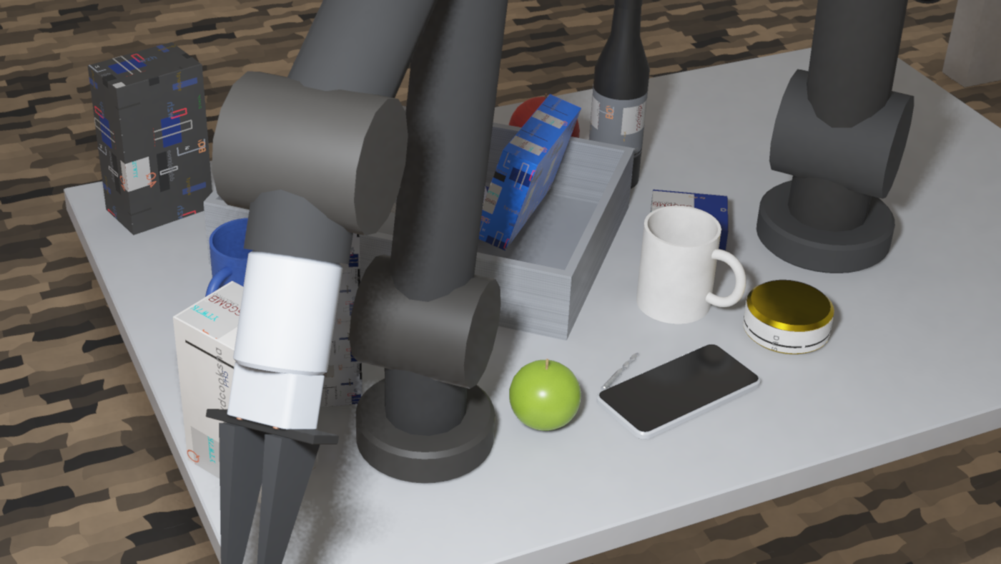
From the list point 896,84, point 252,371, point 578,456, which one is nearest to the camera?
point 252,371

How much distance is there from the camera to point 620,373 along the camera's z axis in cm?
145.0

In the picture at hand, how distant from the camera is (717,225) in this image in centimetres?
150.8

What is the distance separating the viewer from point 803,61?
6.611 ft

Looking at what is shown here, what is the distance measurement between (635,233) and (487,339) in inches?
15.93

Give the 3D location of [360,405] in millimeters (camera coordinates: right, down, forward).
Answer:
(-123, 108, 1350)

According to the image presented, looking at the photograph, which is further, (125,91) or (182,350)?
(125,91)

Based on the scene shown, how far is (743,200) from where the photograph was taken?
1.723 meters

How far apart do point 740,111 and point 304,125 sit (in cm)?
100.9

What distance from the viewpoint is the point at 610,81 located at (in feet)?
5.429

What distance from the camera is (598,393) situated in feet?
4.653

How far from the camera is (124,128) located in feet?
5.083

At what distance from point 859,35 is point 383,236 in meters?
0.494

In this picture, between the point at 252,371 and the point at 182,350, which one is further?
the point at 182,350

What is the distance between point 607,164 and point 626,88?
85 millimetres

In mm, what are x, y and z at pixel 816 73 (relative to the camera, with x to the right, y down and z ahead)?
(312, -206, 1527)

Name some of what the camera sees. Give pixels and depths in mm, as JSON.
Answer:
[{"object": "can", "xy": [788, 316], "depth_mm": 1482}, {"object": "box", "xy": [151, 136], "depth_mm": 1575}]

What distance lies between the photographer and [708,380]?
1.440m
